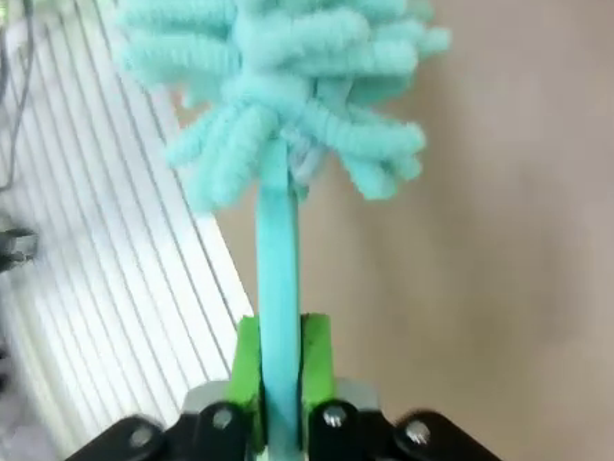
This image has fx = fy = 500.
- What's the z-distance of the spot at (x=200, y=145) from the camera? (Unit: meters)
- 0.111 meters
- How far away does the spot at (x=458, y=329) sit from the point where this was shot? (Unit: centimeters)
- 28.7 centimeters
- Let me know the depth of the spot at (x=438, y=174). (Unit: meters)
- 0.282 meters
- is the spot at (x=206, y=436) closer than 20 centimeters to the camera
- yes
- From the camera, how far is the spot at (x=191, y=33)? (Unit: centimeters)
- 9.8 centimeters
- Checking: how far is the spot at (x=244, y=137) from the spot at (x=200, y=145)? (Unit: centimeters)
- 1.7 centimeters
